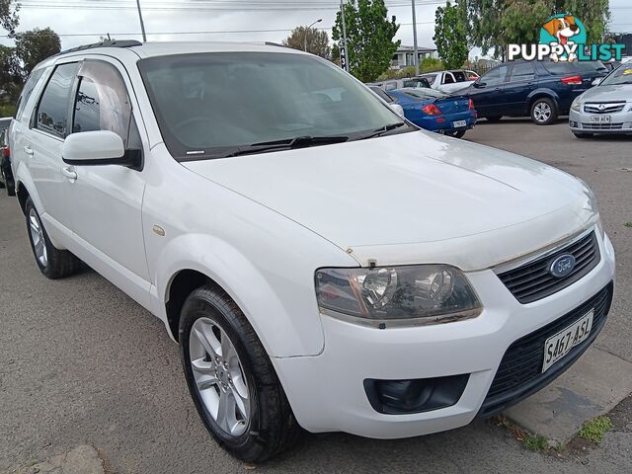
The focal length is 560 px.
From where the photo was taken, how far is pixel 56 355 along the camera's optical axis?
3477 mm

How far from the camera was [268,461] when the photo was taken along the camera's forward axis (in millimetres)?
2357

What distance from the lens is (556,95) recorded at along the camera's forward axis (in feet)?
44.2

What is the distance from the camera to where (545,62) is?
1374 centimetres

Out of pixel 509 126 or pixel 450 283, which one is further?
pixel 509 126

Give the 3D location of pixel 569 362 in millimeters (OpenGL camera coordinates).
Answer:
(1040, -517, -2287)

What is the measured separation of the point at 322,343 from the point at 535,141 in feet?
35.1

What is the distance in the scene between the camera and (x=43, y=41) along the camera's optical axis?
132ft

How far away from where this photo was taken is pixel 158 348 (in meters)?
3.49

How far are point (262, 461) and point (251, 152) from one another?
4.56ft

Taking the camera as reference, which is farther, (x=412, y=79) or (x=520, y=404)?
(x=412, y=79)

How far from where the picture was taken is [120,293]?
4.37m

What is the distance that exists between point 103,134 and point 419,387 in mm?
1823

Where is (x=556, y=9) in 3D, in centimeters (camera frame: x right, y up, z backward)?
(987, 934, -2286)

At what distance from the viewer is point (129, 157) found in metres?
2.69

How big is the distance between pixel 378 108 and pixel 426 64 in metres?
45.9

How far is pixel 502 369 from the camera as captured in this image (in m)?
1.96

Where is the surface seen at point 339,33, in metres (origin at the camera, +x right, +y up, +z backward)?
(1.52, 13.35, -36.47)

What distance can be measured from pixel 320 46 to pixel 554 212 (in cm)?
6912

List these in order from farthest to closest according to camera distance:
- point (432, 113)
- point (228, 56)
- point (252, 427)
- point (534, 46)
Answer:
point (534, 46), point (432, 113), point (228, 56), point (252, 427)

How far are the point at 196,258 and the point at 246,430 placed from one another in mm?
727

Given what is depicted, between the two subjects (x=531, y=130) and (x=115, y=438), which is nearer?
(x=115, y=438)

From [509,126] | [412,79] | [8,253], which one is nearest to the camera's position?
[8,253]
